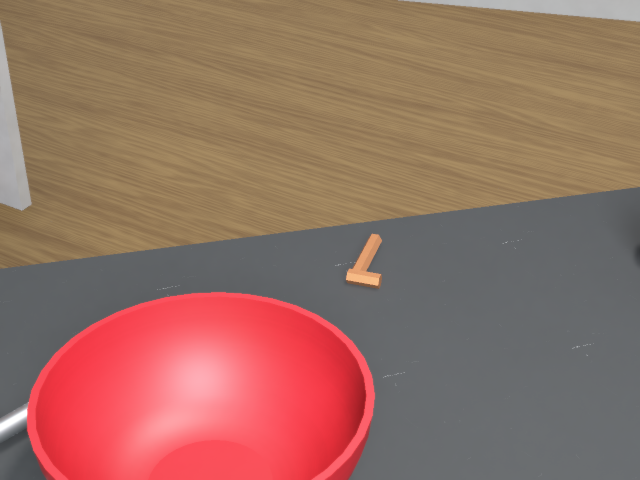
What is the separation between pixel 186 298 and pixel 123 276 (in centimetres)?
11.0

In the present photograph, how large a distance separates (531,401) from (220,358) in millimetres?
134

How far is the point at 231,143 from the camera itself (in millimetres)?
3255

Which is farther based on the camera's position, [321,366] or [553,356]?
[553,356]

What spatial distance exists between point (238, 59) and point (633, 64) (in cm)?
127.3

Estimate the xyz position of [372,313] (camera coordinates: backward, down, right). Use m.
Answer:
(-0.545, 0.035, 0.025)

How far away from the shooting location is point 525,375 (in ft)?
1.660

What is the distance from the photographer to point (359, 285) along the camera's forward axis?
564 mm

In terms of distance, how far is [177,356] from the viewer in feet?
1.566

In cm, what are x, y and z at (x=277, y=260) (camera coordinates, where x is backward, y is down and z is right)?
(-58.3, 1.0, -2.2)

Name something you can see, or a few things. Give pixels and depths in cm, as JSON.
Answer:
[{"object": "hex key", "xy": [363, 264], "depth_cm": 56.8}]

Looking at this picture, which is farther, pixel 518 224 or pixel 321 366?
pixel 518 224

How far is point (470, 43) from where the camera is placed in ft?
12.566

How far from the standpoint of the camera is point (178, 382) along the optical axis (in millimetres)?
477

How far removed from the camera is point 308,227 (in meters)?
2.880

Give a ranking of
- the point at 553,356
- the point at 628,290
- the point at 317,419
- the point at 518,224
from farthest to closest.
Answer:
the point at 518,224
the point at 628,290
the point at 553,356
the point at 317,419

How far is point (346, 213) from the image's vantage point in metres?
2.934

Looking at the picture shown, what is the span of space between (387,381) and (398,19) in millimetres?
3612
